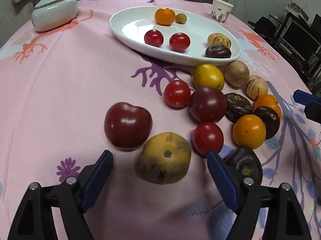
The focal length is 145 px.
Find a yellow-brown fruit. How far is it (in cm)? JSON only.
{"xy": [165, 160], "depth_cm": 9.8}
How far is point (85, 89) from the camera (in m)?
0.15
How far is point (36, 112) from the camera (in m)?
0.12
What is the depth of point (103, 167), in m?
0.09
